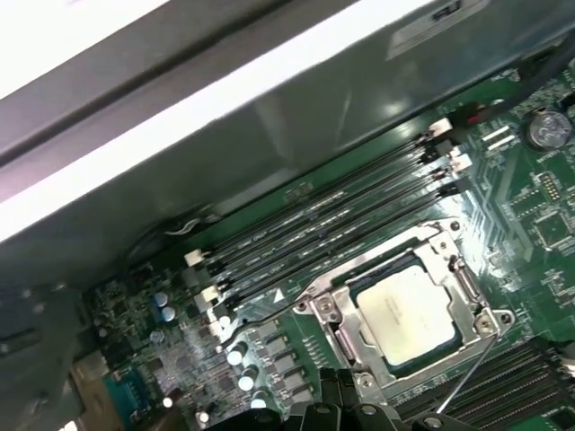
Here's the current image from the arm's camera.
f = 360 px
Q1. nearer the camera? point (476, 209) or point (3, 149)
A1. Point (3, 149).

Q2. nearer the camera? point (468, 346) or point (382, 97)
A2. Point (382, 97).

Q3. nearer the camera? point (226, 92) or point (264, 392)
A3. Point (226, 92).

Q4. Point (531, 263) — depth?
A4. About 18.9 cm.

